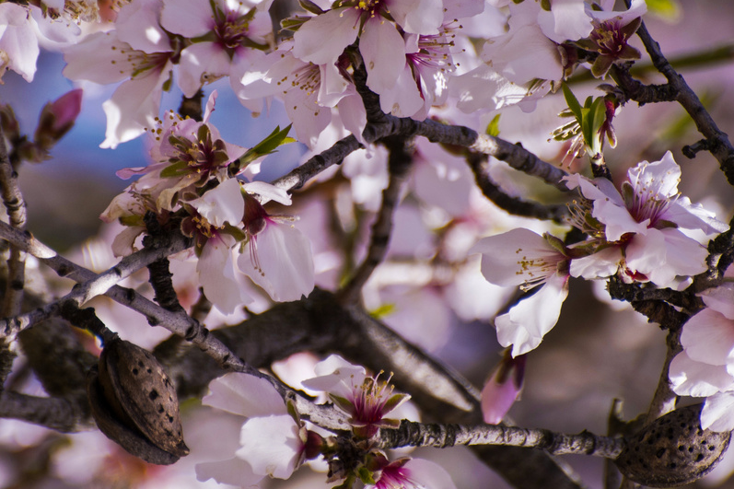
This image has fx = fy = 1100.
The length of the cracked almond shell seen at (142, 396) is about 3.0cm.
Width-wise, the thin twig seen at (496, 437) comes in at 0.5cm.
